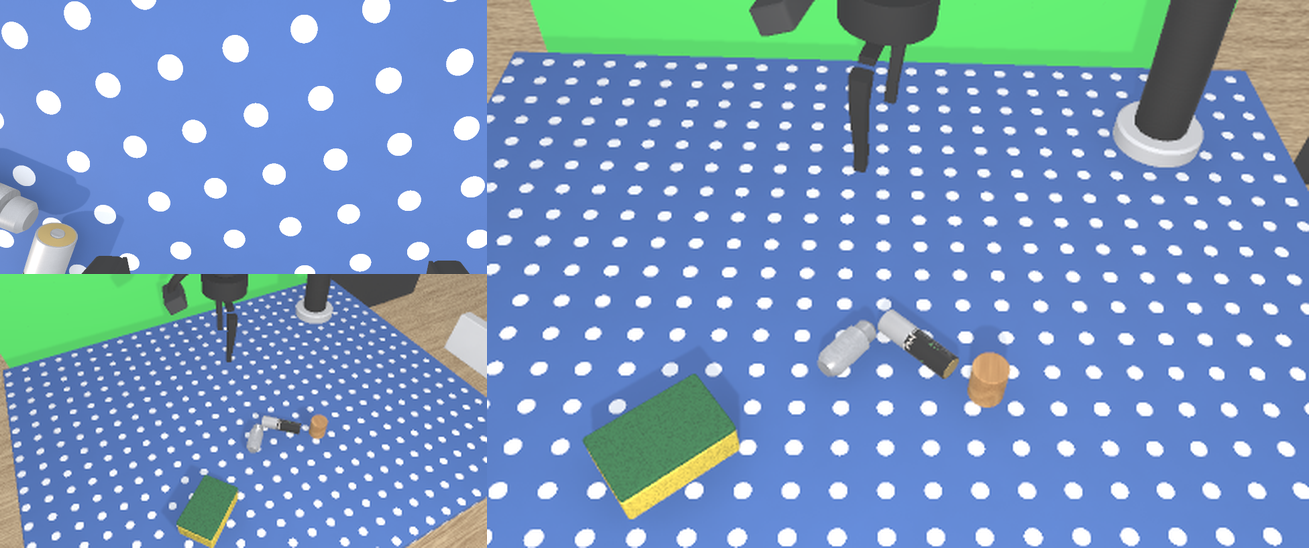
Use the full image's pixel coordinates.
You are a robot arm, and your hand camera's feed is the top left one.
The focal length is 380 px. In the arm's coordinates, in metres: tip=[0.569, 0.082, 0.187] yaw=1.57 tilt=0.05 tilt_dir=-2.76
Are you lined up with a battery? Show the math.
Battery: pixel (44, 271)
Spot straight below the gripper: (286, 155)
Error right in the image ≈ -0.134 m
Error up in the image ≈ -0.063 m
Image right, in the arm's axes = (cos(yaw), sin(yaw)) = (cos(1.57), sin(1.57)) = (0.001, 1.000)
Image up, in the arm's axes = (-sin(yaw), cos(yaw)) = (-1.000, 0.001)
Move = error right × image right + error up × image up = -0.134 × (0.001, 1.000) + (-0.063) × (-1.000, 0.001) = (0.063, -0.134) m
Target = tip + move = (0.569, 0.082) + (0.063, -0.134) = (0.632, -0.052) m
Distance to move = √(0.063² + (-0.134)²) = 0.148 m
Lined up (within 0.02 m)? 0.148 ≥ 0.02, so no
